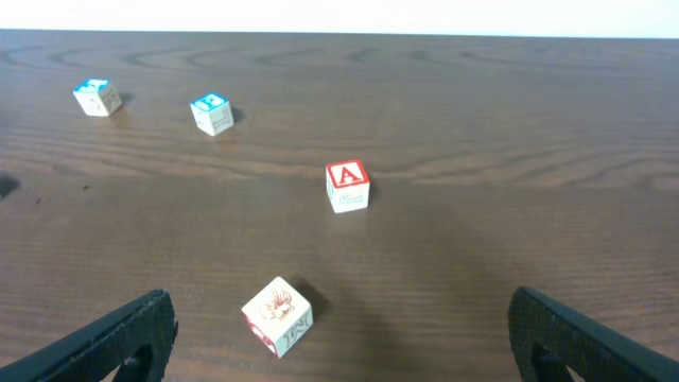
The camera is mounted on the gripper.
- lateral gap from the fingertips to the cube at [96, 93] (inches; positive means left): 10.6
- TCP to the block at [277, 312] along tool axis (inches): 3.2
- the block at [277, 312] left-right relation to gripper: left
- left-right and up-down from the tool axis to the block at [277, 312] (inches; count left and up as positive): (1.4, -3.1)
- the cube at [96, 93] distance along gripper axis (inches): 12.4
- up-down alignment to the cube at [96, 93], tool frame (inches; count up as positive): 0.4
